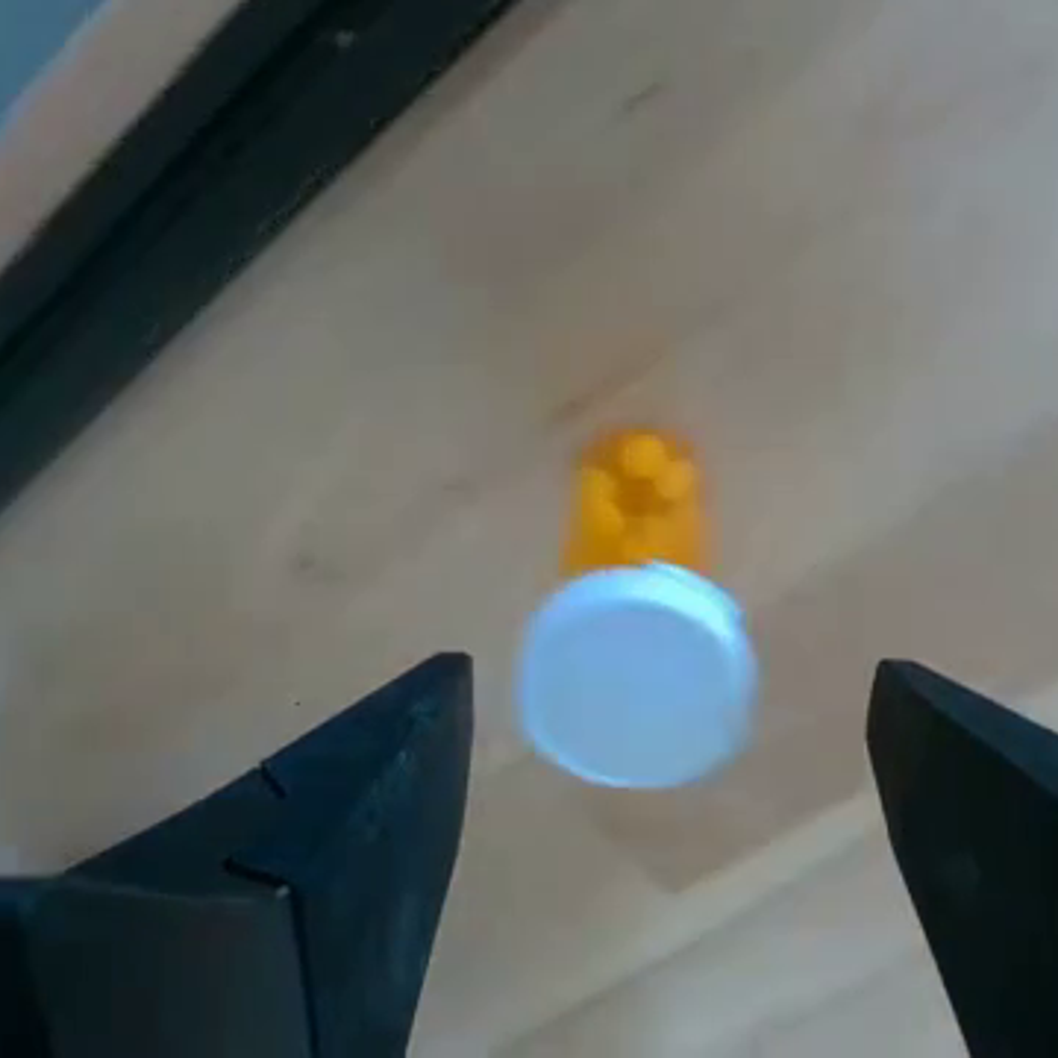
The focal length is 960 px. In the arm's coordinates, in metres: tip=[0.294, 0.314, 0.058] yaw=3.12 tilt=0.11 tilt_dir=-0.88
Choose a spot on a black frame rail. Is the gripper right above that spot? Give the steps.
Black frame rail: at (83, 324)
Spot straight below the gripper: (677, 702)
Offset right in the picture ≈ -0.096 m
Offset up in the picture ≈ 0.041 m
Picture right, in the arm's axes = (cos(yaw), sin(yaw)) = (cos(3.12), sin(3.12)) = (-1.000, 0.022)
Picture up, in the arm's axes = (-sin(yaw), cos(yaw)) = (-0.022, -1.000)
Move = offset right * picture right + offset up * picture up = -0.096 * (-1.000, 0.022) + 0.041 * (-0.022, -1.000) = (0.095, -0.043) m
Target = tip + move = (0.294, 0.314) + (0.095, -0.043) = (0.389, 0.271) m
Length of the move = sqrt(0.095^2 + (-0.043)^2) = 0.104 m
Lined up (within 0.02 m)? 0.104 >= 0.02, so no
